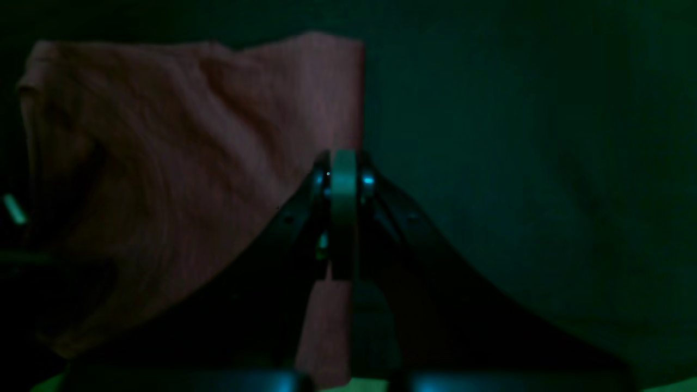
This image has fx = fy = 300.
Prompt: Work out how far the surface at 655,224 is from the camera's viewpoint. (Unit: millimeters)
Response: The surface at 655,224 sits about 181 millimeters away.

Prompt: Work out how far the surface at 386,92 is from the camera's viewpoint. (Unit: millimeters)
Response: The surface at 386,92 sits about 179 millimeters away.

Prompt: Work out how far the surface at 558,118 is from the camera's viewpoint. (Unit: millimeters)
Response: The surface at 558,118 sits about 176 millimeters away.

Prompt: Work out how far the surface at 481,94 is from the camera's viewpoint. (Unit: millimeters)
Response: The surface at 481,94 sits about 177 millimeters away.

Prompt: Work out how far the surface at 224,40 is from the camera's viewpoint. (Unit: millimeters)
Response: The surface at 224,40 sits about 180 millimeters away.

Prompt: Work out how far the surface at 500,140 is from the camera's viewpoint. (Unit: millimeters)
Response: The surface at 500,140 sits about 179 millimeters away.

